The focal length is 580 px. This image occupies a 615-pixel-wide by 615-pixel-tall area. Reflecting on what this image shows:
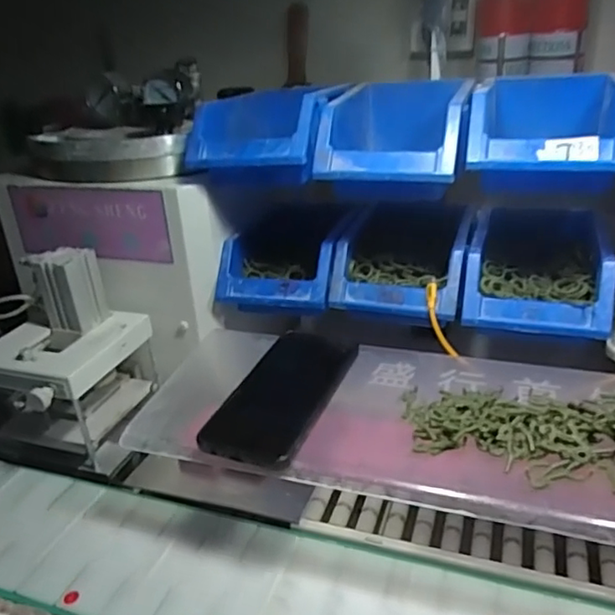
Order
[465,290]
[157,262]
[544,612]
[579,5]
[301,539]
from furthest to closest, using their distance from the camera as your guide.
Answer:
[579,5]
[157,262]
[465,290]
[301,539]
[544,612]

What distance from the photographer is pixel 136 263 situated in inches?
23.76

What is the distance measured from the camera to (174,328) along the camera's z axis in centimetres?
62.8

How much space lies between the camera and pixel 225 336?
581 millimetres

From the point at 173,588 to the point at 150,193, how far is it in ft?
1.182

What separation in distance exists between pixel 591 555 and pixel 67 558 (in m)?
0.407

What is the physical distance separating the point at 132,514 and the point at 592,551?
1.224 feet

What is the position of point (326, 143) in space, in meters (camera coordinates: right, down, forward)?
(0.017, -0.145, 0.513)

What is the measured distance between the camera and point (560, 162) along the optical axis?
1.458ft

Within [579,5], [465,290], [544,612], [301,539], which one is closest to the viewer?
[544,612]

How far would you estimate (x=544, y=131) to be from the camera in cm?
57.5

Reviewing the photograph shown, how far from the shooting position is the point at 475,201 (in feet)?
2.067

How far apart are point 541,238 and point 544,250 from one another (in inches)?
0.71

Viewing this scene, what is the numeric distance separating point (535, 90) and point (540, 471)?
0.375m

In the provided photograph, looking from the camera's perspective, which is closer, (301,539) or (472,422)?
(472,422)

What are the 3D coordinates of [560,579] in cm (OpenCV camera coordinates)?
(18.2, 19.6, 41.8)

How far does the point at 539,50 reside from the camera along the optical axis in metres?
0.709

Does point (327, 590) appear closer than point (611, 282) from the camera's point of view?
Yes

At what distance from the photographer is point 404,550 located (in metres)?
0.455

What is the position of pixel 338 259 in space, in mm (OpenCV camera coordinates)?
(31, -47, 568)

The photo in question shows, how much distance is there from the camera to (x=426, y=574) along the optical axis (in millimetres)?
427

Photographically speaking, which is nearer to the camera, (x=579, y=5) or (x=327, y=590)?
(x=327, y=590)

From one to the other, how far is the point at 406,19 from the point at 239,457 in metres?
0.674
